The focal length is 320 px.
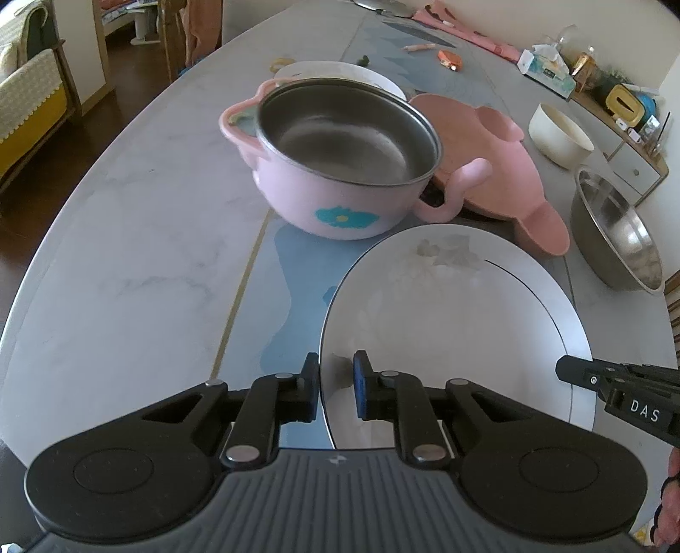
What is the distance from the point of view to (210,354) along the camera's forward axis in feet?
0.576

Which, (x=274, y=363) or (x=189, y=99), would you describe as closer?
(x=274, y=363)

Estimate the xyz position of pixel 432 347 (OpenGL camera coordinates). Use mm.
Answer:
(58, -39, -185)

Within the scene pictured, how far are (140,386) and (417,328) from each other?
172mm

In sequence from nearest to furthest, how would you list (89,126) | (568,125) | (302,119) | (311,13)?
(302,119), (568,125), (311,13), (89,126)

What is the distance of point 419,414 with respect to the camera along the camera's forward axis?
76 millimetres

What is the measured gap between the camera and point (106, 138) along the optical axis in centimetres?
121.4

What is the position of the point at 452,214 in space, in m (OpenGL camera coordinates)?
(0.085, 0.050, -0.220)

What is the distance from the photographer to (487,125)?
335 mm

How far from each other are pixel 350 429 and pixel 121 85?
2451mm

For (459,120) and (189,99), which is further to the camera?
(459,120)

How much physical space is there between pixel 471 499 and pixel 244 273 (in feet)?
0.617

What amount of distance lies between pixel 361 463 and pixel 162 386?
153 millimetres

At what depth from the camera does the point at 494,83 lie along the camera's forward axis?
0.500 m

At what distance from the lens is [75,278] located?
17.8 cm

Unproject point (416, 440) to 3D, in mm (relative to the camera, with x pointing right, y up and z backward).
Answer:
(18, -35, -63)

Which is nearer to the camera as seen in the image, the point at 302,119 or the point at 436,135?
the point at 436,135

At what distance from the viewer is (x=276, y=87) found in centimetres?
19.4

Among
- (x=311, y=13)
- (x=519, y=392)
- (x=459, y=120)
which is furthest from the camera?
(x=311, y=13)

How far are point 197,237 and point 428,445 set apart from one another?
0.205 metres

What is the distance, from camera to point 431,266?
195 mm

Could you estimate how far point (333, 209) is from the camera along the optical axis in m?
0.181

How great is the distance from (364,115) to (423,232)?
0.114m
